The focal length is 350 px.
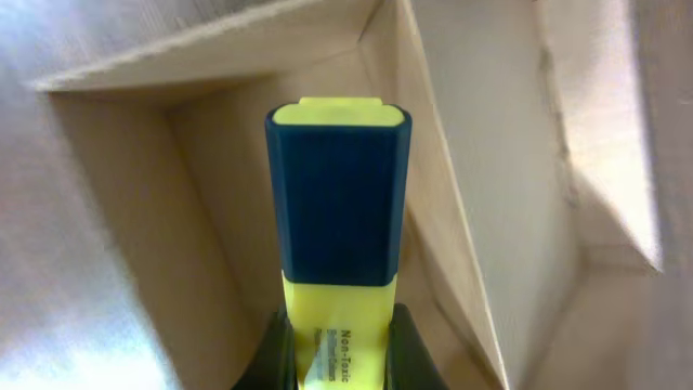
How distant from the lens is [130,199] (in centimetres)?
16.4

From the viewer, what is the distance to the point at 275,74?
0.22m

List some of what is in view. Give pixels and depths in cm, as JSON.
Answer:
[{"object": "yellow highlighter", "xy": [338, 206], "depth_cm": 6.4}]

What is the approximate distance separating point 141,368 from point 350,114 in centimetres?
28.2

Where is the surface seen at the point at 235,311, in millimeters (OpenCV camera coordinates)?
(-74, 80, 239)

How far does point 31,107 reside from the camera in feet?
0.72

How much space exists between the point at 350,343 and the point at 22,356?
0.992 ft

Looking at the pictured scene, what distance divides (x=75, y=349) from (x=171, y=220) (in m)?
0.15

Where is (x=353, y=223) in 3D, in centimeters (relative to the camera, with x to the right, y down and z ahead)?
(0.2, 0.6, 6.5)

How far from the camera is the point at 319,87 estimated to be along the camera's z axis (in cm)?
22.5

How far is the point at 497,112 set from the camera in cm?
17.2

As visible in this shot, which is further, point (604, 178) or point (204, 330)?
point (604, 178)

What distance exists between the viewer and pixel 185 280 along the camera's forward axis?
192 mm

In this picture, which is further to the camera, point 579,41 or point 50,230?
point 50,230

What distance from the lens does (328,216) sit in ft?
0.21

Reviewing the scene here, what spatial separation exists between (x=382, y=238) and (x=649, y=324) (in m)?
0.32

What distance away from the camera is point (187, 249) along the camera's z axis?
20.3 centimetres

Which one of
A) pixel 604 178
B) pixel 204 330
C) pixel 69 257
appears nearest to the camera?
pixel 204 330
